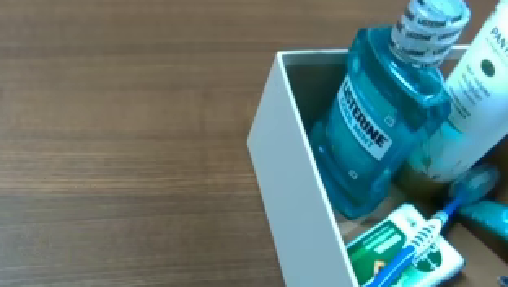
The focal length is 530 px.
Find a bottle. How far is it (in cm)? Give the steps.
Position in the image: (391, 108)
Edge pixels: (346, 79), (440, 124)
Size in the image = √((440 − 346)² + (124 − 79)²) = 104 px
Real size ≈ 6.3 cm
Distance = focal length × real size ÷ size in the image = 530 × 6.3 ÷ 104 = 32.1 cm
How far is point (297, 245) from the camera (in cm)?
32.8
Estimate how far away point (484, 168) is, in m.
0.380
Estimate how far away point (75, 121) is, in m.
0.413
